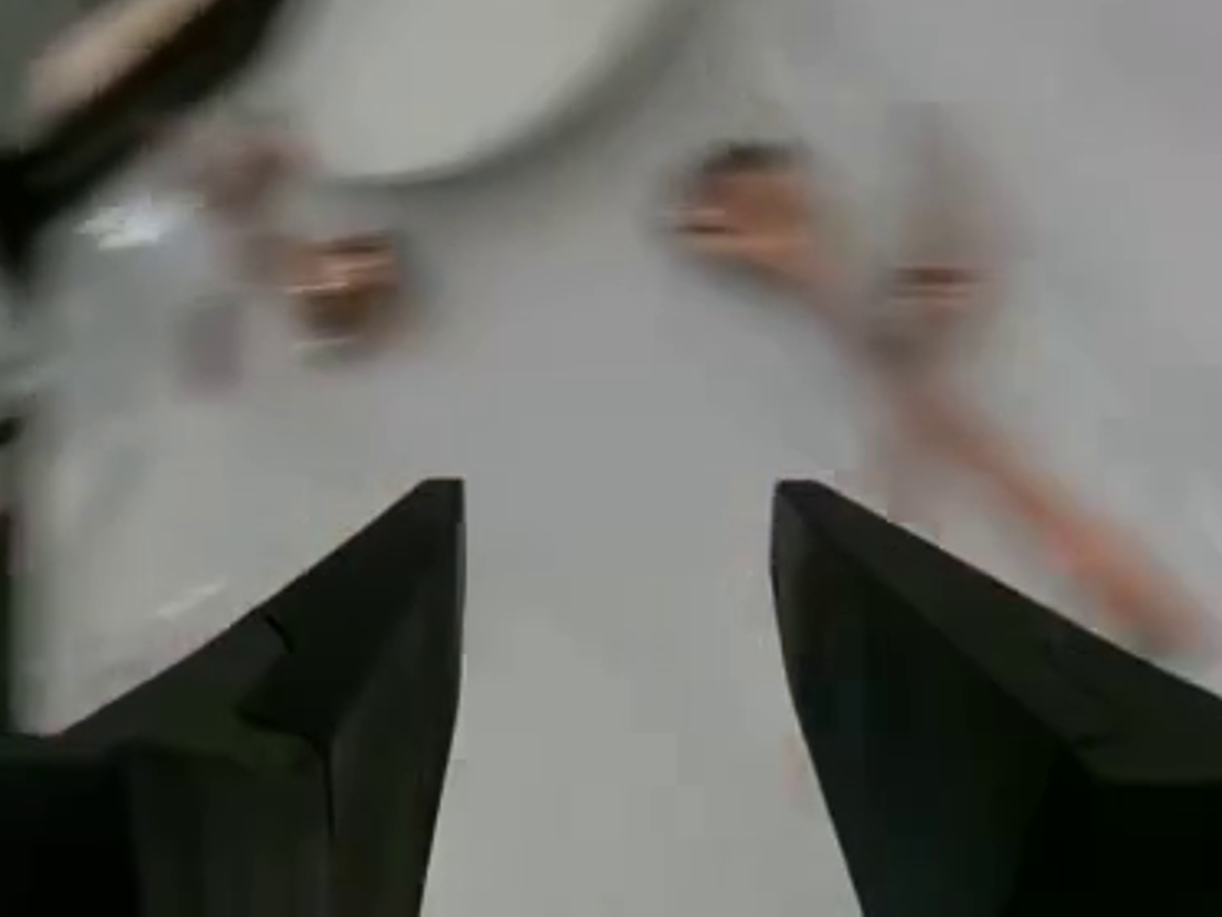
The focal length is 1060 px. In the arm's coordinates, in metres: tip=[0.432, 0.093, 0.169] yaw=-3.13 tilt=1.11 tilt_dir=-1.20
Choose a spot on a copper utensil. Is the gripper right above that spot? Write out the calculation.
Copper utensil: pixel (750, 215)
Spot straight below the gripper: (1029, 812)
Gap right in the image ≈ -0.032 m
Gap up in the image ≈ 0.170 m
Image right, in the arm's axes = (cos(yaw), sin(yaw)) = (cos(-3.13), sin(-3.13)) = (-1.000, -0.012)
Image up, in the arm's axes = (-sin(yaw), cos(yaw)) = (0.012, -1.000)
Move = gap right · image right + gap up · image up = -0.032 · (-1.000, -0.012) + 0.170 · (0.012, -1.000) = (0.034, -0.170) m
New position = tip + move = (0.432, 0.093) + (0.034, -0.170) = (0.466, -0.077) m
Length of the move = √(0.034² + (-0.170)²) = 0.173 m
Lined up (within 0.02 m)? 0.173 ≥ 0.02, so no
